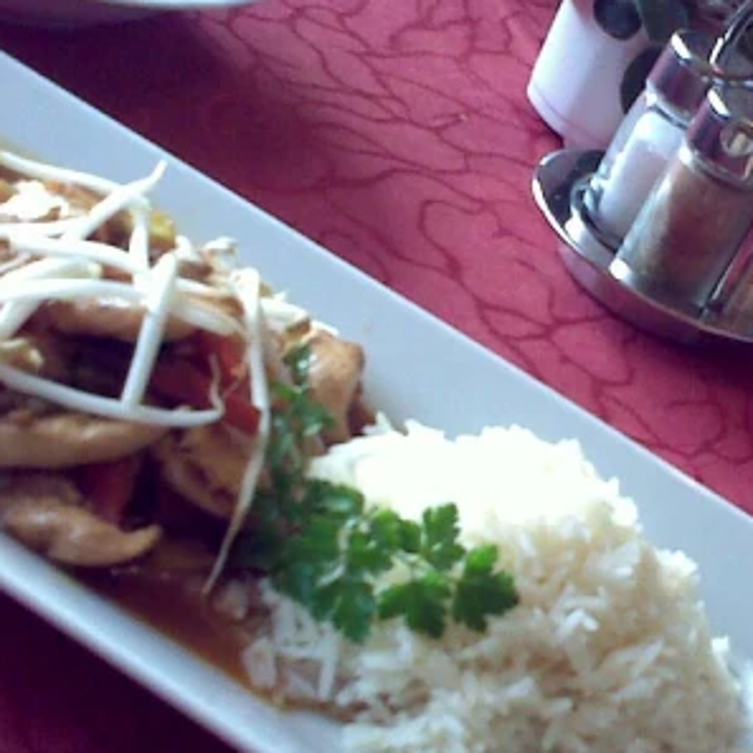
**Question:** whats closer to the camera the chrome condiment caddy or the parsley garnish
**Answer:** the parsley garnish

**Question:** Report the point-to-point distance between the parsley garnish seen at (358, 541) and the chrome condiment caddy seen at (708, 188).
**Answer:** approximately 19 centimetres

**Question:** What distance is the chicken stir fry from the camera at?
**Answer:** approximately 41 centimetres

